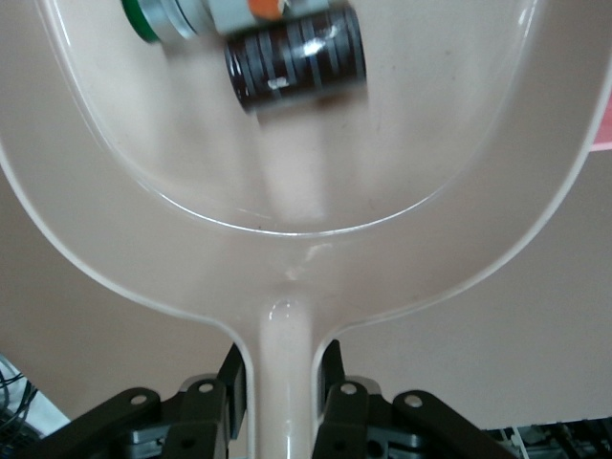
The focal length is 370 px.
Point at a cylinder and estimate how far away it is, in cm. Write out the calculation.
Location: (297, 59)
Edge pixels: (231, 79), (361, 41)
Size in the image = sqrt((361 - 231)**2 + (79 - 41)**2) = 135 px
Real size ~ 5.7 cm
Depth = focal length * real size / size in the image = 370 * 5.7 / 135 = 15.6 cm
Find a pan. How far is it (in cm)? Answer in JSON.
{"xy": [287, 183], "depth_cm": 17.6}
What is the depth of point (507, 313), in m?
0.425
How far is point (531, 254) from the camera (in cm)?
37.4
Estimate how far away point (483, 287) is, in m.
0.400
